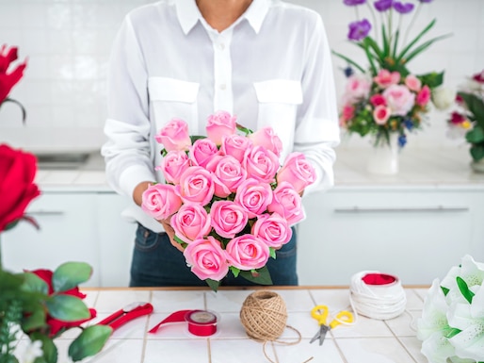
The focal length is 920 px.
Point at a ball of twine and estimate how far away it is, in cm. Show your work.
Location: (264, 315)
Endpoints: (261, 290), (266, 340)
Apparent size = sqrt((266 - 261)**2 + (340 - 290)**2) = 50 px
Real size ~ 10.0 cm
Distance from the camera = focal length * real size / apparent size = 920 * 10.0 / 50 = 184.0 cm
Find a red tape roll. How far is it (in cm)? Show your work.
Location: (193, 321)
Endpoints: (149, 330), (217, 322)
Apparent size = sqrt((217 - 149)**2 + (330 - 322)**2) = 68 px
Real size ~ 14.0 cm
Distance from the camera = focal length * real size / apparent size = 920 * 14.0 / 68 = 189.4 cm
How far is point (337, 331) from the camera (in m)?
1.89
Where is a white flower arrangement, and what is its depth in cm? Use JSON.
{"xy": [455, 318], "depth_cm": 167.6}
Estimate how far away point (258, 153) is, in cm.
168.6
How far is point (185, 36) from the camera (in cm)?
225.8
